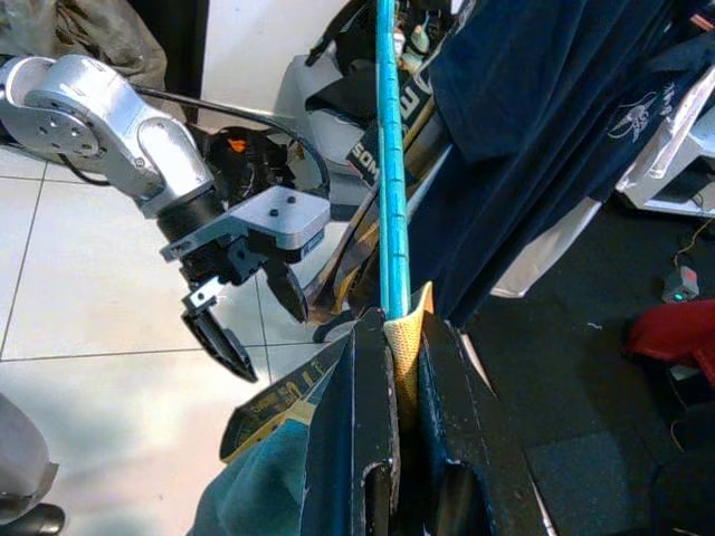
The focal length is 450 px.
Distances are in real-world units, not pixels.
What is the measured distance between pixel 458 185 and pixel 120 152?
0.415 metres

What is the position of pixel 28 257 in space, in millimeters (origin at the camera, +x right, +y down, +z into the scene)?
(-785, 0, 1082)

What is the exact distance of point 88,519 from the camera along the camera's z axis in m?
0.815

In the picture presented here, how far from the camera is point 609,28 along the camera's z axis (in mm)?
474

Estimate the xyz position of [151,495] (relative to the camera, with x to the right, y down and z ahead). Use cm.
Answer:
(-39.3, 45.8, 86.4)

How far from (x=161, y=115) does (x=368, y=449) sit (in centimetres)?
33.4

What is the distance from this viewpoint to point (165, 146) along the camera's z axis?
0.330 m

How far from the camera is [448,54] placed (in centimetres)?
47.9

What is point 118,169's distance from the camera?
1.047 ft

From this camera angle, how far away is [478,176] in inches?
22.62

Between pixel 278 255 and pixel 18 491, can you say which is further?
pixel 18 491

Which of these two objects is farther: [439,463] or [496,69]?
[496,69]

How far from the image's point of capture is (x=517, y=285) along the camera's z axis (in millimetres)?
920

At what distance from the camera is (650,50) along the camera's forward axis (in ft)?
1.748

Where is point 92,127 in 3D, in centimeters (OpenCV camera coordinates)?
(-17.4, -8.5, 29.7)

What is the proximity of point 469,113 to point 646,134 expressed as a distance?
370 mm

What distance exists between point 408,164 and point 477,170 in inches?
3.44

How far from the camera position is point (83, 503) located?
82.7 cm

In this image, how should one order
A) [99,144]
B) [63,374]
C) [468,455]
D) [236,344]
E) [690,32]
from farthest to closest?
[63,374]
[690,32]
[236,344]
[99,144]
[468,455]

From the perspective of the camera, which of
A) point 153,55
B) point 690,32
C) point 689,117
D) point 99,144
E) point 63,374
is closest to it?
point 99,144

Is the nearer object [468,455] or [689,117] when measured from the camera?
[468,455]

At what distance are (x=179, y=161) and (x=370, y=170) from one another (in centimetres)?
28.5

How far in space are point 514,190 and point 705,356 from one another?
1052mm
